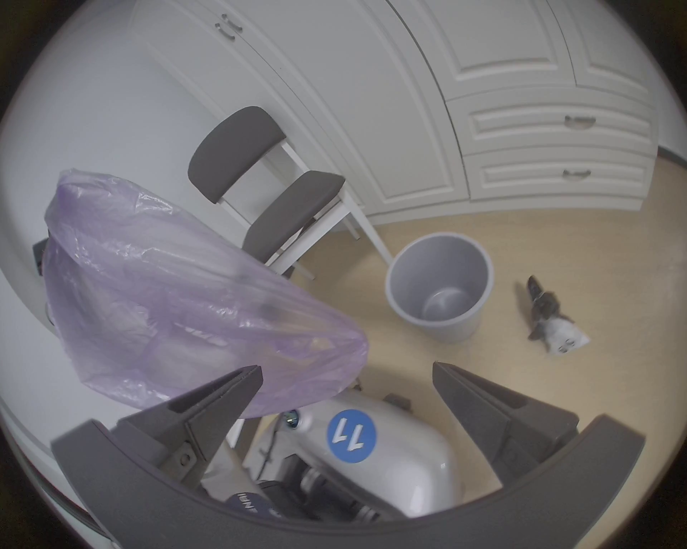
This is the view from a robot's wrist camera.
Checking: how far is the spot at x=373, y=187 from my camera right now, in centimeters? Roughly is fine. 72 cm.
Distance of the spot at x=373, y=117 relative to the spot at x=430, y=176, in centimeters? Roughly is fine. 28 cm.
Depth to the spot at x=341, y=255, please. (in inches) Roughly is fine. 38 in.
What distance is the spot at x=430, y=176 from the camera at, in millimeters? 578 mm.
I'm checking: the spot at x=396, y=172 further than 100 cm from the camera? No.
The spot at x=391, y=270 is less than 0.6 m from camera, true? Yes.
